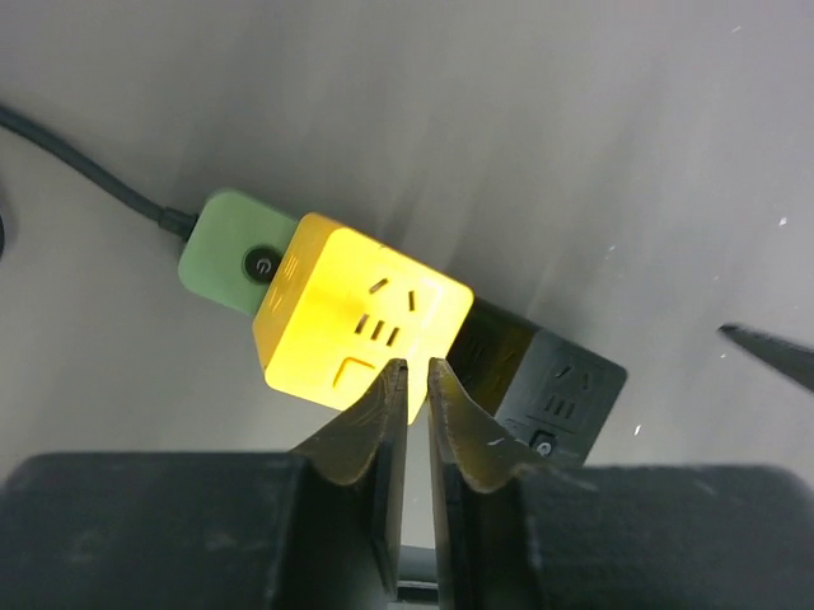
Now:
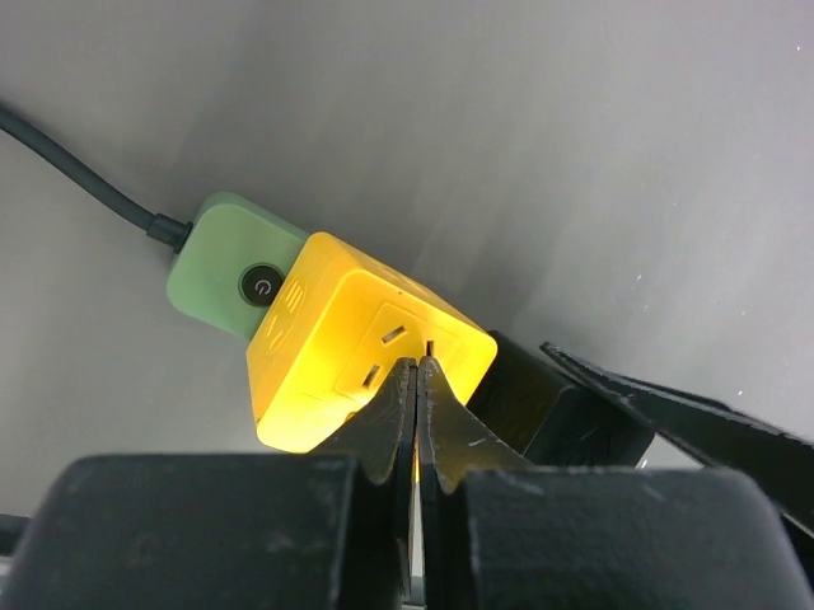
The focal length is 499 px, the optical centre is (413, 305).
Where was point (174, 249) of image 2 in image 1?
[183, 238]
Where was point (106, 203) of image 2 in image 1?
[120, 200]
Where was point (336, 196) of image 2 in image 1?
[326, 183]
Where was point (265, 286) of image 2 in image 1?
[265, 265]
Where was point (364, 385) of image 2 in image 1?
[356, 332]
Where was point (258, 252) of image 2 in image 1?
[258, 234]
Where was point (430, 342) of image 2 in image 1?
[411, 292]
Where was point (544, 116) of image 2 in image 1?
[512, 99]
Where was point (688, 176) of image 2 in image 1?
[653, 147]
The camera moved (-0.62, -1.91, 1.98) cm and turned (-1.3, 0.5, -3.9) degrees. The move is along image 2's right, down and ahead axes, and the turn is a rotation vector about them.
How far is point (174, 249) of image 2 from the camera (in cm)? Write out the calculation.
In image 1: (183, 238)
Lens distortion: small
With the camera's turn undone = (183, 238) rotated by (1.3, -0.5, 3.9) degrees = (182, 210)
Parallax in y = 210 - 249 = -39 px
Pixels from centre = 210 - 305 = -95 px
Depth = (focal length * move down - pixels from centre * move ahead) / parallax = (499 * (-1.91) - (-95) * 1.98) / (-39) = (-953.09 - (-188.1)) / (-39) = -764.99 / (-39) = 19.6 cm
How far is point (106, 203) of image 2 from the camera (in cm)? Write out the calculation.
In image 1: (120, 200)
Lens distortion: small
With the camera's turn undone = (120, 200) rotated by (1.3, -0.5, 3.9) degrees = (121, 167)
Parallax in y = 167 - 203 = -36 px
Pixels from centre = 167 - 305 = -138 px
Depth = (focal length * move down - pixels from centre * move ahead) / parallax = (499 * (-1.91) - (-138) * 1.98) / (-36) = (-953.09 - (-273.24)) / (-36) = -679.85 / (-36) = 18.9 cm
